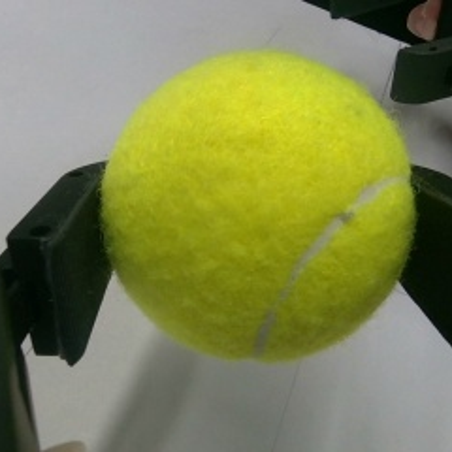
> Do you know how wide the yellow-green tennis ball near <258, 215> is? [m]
About 0.053 m.
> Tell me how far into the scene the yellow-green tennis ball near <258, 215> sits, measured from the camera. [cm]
I'd estimate 5.8 cm.
